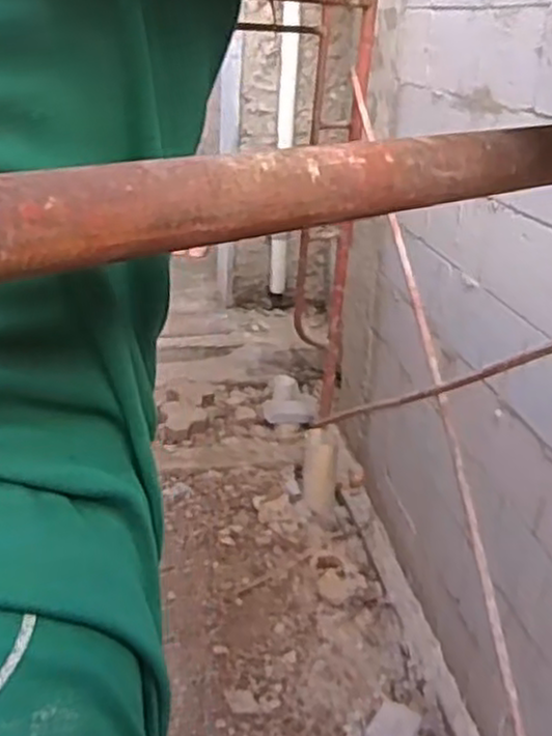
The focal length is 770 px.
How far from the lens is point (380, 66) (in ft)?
8.04

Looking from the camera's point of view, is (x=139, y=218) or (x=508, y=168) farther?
(x=508, y=168)

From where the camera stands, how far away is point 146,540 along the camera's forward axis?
21.3 cm

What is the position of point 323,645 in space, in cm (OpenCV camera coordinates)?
(12.9, 76.7, 222.1)

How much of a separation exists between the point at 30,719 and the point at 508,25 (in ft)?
5.54

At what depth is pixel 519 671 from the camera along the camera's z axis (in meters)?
1.70

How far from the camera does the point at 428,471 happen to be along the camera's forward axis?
228.0 cm

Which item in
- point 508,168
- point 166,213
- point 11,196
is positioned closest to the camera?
point 11,196

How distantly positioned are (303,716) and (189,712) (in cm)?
31.6

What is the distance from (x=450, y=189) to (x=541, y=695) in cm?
166.6

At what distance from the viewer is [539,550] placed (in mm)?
1644

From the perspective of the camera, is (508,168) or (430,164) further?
(508,168)

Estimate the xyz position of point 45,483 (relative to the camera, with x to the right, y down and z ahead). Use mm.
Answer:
(-56, 27, 186)

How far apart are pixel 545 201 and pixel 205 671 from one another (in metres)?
1.57

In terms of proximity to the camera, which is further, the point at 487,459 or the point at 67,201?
the point at 487,459

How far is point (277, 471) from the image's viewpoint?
2954 millimetres

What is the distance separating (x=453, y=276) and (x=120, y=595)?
189.1cm

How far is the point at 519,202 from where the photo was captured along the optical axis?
5.367 ft

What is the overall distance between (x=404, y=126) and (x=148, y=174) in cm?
229.7

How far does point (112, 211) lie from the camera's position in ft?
0.47

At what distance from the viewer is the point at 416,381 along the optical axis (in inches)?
94.86

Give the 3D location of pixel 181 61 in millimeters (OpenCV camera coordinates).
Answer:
(-25, -80, 193)

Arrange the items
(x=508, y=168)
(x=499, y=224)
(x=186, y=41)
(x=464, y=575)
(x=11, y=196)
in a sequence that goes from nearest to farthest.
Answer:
(x=11, y=196)
(x=186, y=41)
(x=508, y=168)
(x=499, y=224)
(x=464, y=575)
